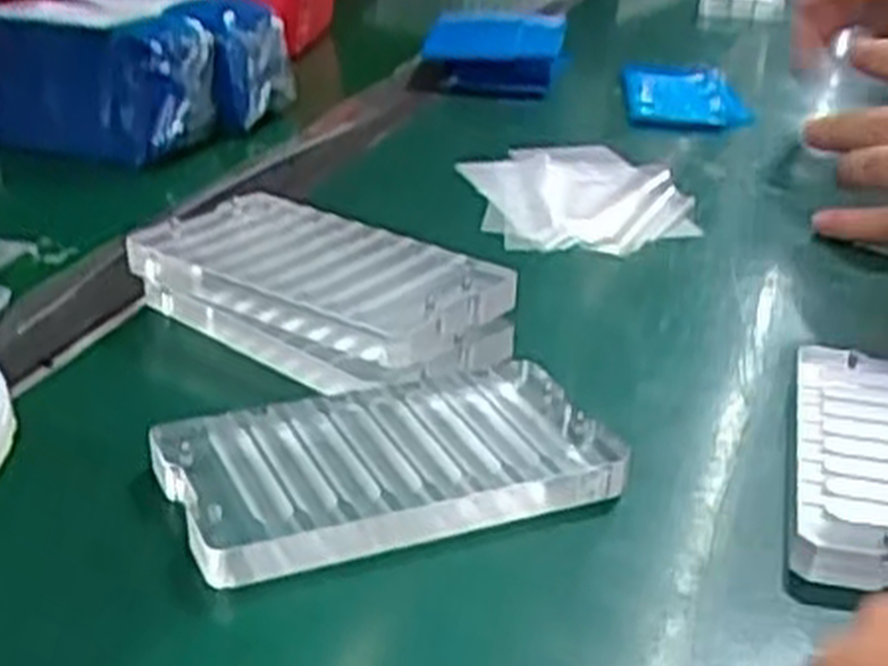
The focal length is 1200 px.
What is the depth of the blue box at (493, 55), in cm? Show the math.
Edges: (420, 53), (561, 57)
Real size ≈ 9.0 cm
Size in the image = √((561 - 420)² + (57 - 53)²) = 141 px
Distance from the camera = focal length × real size / size in the image = 1200 × 9.0 / 141 = 76.6 cm
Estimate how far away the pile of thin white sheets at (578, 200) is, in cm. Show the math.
Edges: (482, 197), (692, 198)
Real size ≈ 9.7 cm
Size in the image = √((692 - 482)² + (198 - 197)²) = 210 px
Distance from the camera = focal length × real size / size in the image = 1200 × 9.7 / 210 = 55.4 cm
